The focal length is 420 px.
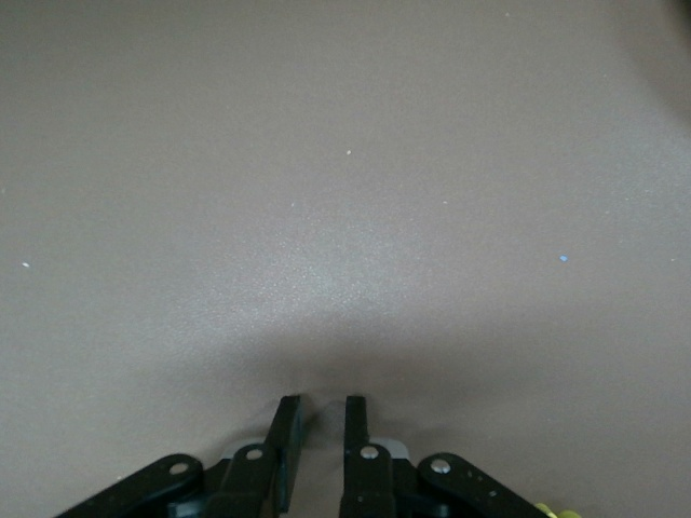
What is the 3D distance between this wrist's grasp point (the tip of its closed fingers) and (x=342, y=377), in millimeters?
20

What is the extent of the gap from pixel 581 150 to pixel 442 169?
0.06m

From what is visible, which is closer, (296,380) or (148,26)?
(296,380)

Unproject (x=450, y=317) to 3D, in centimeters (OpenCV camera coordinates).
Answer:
(4.0, 2.1, 16.5)

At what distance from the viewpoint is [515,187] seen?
17.3 cm

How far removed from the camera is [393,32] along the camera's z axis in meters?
0.18

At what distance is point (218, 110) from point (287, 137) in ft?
0.10

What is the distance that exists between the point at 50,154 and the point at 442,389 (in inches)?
7.33

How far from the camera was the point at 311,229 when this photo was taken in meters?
0.17

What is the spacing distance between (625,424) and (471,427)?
0.06 metres

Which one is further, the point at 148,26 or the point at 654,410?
the point at 148,26

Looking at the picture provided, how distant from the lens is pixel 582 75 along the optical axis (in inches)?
7.11

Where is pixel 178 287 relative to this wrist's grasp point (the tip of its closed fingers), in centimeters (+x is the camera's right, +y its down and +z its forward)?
(-5.7, -5.3, 0.1)

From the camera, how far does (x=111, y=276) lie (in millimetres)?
166

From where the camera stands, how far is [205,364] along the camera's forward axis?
0.529 feet

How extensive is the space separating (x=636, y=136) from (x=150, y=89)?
20.8 cm

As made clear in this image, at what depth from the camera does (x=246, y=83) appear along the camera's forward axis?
0.584ft

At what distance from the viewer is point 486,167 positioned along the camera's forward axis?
174 millimetres

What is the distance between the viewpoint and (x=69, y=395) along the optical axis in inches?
6.26

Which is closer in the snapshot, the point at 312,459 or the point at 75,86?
the point at 312,459

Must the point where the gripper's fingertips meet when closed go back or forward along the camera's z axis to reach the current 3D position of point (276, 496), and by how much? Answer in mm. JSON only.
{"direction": "back", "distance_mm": 45}

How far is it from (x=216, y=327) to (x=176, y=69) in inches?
4.41

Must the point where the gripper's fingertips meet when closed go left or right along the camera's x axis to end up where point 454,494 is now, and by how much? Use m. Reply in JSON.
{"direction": "right", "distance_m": 0.035}

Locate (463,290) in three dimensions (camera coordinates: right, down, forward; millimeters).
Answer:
(46, 11, 166)

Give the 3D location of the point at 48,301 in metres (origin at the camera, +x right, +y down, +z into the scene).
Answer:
(-0.119, 0.015, 0.164)
